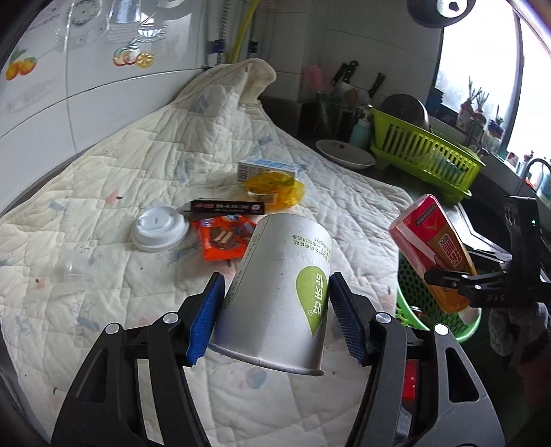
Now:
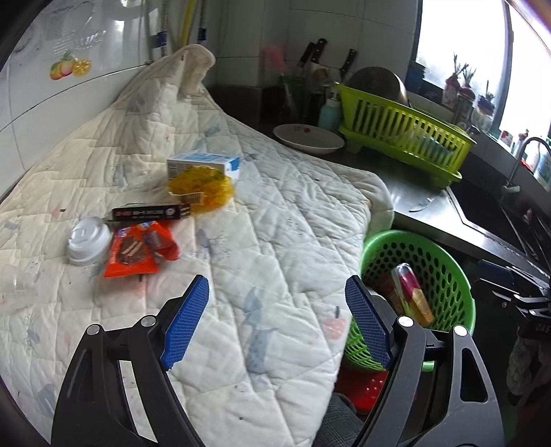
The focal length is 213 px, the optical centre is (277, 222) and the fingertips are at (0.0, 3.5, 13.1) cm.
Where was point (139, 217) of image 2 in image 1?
[222, 210]
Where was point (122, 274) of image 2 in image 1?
[221, 258]
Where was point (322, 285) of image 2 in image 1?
[377, 271]
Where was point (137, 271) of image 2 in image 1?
[234, 256]
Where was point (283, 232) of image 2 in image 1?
[344, 231]
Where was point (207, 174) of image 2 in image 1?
[279, 179]
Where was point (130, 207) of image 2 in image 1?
[212, 201]
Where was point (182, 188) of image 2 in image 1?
[260, 189]
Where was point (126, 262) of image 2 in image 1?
[223, 248]
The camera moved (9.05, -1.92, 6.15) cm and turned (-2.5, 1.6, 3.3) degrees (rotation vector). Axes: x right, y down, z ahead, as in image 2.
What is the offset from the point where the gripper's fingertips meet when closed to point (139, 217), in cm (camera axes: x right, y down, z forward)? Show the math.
Same point in image 1: (222, 210)
Lens distortion: too large to triangulate
Depth by eye ≈ 23.3 cm
Right of the camera ≈ -17.8 cm
Down from the camera ≈ -0.6 cm
From the fingertips = (right, down, depth) - fingertips = (-17.8, -0.6, 23.3) - (0.0, 3.5, 13.1) = (-17.8, -4.1, 10.2) cm
If I closed now, would that point be between the fingertips? no
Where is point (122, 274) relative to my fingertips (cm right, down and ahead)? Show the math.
Same point in image 1: (221, 258)
Lens distortion: too large to triangulate
Depth by eye ≈ 16.8 cm
Right of the camera ≈ -15.6 cm
Down from the camera ≈ 5.2 cm
From the fingertips = (right, down, depth) - fingertips = (-15.6, 5.2, 16.8) - (0.0, 3.5, 13.1) = (-15.6, 1.7, 3.7) cm
If I closed now, would that point be between the fingertips? no
